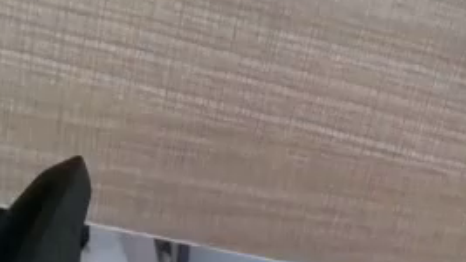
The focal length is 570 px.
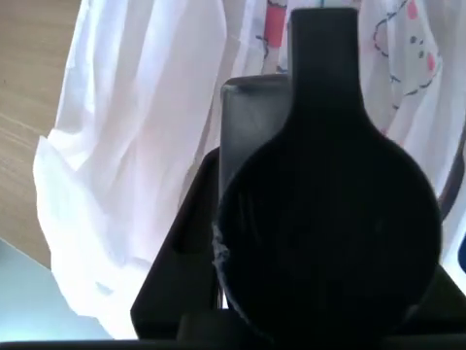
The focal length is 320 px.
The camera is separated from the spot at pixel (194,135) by 26.1 cm.
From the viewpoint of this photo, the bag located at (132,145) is 26.0 cm away.
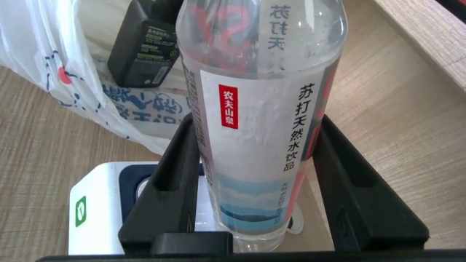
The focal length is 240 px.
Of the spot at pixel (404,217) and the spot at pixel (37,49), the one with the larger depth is the spot at pixel (37,49).
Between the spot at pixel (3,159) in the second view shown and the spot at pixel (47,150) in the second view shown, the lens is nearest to the spot at pixel (47,150) in the second view shown.
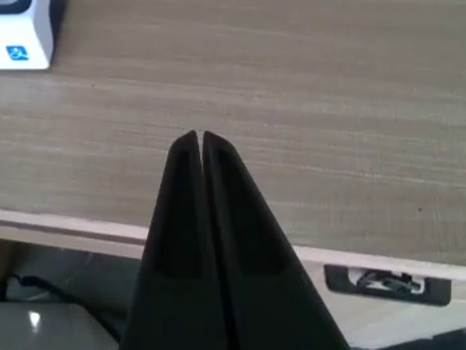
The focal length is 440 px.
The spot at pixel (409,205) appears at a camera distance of 35.7 cm.
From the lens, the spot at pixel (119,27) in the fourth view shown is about 41.2 cm away.
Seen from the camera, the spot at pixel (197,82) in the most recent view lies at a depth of 39.1 cm.
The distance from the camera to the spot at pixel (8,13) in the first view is 24.8 cm.
